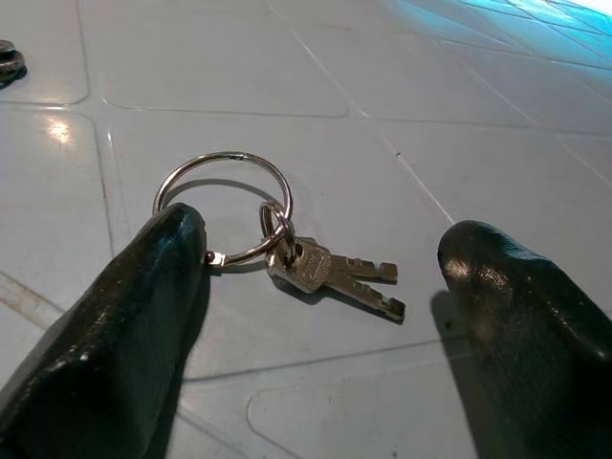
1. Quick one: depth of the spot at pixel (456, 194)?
15.4 cm
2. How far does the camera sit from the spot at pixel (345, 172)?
14.9 cm
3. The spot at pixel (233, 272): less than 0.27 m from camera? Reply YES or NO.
YES
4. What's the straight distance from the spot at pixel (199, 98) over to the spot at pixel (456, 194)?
11.3 cm
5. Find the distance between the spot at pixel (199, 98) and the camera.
16.2 cm
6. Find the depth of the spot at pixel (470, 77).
24.4 cm
